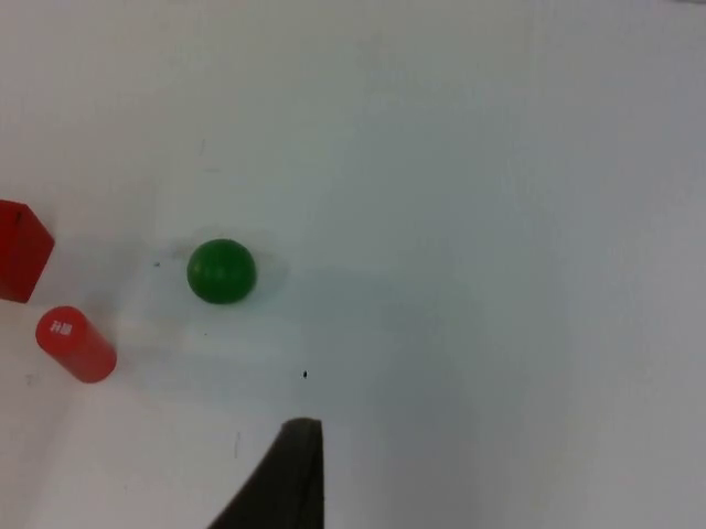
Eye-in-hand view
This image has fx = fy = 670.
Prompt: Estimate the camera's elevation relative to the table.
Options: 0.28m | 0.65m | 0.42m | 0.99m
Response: 0.42m

